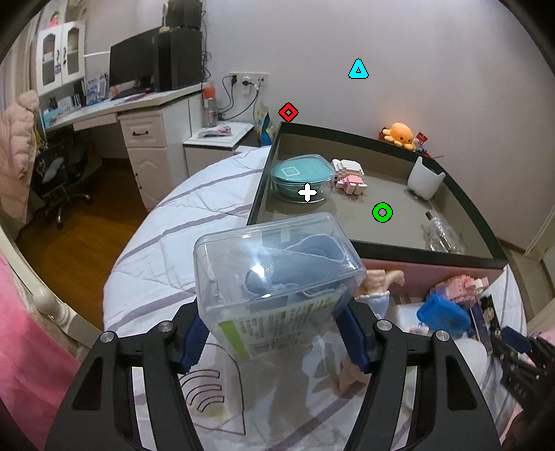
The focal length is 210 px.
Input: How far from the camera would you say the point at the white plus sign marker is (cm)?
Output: Its depth is about 22.4cm.
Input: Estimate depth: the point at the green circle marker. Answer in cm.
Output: About 24.2cm from the camera.
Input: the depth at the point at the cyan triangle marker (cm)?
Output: Roughly 89.9cm from the viewpoint.
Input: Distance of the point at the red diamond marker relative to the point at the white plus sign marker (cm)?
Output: 117.1cm
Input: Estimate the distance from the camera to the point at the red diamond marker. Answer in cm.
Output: Its depth is about 117.9cm.
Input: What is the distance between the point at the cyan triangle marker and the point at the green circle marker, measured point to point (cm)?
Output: Approximately 117.0cm.
